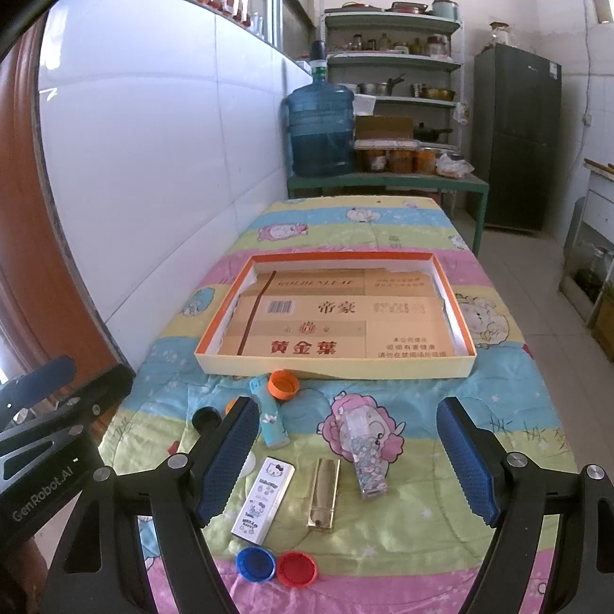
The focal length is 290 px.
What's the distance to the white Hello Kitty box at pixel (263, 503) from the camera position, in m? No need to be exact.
0.19
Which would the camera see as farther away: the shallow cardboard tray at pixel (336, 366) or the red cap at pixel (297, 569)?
shallow cardboard tray
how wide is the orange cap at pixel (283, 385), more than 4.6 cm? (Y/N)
N
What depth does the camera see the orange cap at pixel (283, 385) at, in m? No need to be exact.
0.28
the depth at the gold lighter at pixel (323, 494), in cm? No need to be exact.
21
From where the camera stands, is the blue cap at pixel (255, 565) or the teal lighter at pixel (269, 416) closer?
blue cap
